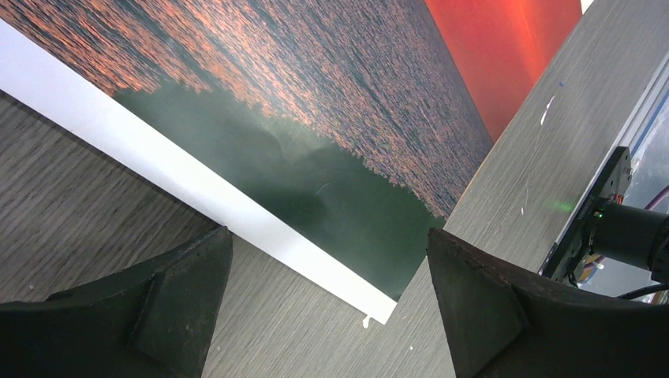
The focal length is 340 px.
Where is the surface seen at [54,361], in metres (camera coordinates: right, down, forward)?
(-0.047, 0.029, 0.057)

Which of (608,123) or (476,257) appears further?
(608,123)

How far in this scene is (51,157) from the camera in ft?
0.350

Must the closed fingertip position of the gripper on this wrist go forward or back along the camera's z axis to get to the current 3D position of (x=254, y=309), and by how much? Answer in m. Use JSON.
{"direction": "forward", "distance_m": 0.019}

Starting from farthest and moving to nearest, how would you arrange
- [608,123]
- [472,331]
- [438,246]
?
[608,123], [438,246], [472,331]

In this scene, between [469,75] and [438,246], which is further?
[469,75]

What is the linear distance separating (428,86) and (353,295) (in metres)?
0.130

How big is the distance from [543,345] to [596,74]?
0.367 metres

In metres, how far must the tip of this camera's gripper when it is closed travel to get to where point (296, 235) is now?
0.025

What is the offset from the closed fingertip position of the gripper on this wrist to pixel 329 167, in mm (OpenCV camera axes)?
(0, -30, 19)

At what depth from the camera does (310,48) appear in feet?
0.484

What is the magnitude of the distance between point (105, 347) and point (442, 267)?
0.105 meters

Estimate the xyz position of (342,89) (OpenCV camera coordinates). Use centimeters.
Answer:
(0.4, -4.9, 16.2)

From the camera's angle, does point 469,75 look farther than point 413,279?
No

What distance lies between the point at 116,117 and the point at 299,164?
0.241ft

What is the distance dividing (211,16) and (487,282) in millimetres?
127

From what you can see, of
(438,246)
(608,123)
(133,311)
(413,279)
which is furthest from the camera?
(608,123)

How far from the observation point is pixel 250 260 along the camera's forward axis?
0.160 metres

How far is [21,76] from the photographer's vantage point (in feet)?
0.321

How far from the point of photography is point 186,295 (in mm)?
102

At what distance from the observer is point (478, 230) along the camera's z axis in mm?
271

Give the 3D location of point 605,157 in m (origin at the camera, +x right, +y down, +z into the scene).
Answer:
(0.319, -0.040, 0.396)

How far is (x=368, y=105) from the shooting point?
0.569 ft

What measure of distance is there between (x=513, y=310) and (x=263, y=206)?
0.107 m

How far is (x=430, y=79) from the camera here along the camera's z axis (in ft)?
0.638

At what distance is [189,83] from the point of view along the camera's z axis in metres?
0.124

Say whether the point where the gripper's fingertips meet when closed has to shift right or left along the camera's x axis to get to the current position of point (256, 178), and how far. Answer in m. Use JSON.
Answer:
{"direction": "left", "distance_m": 0.031}
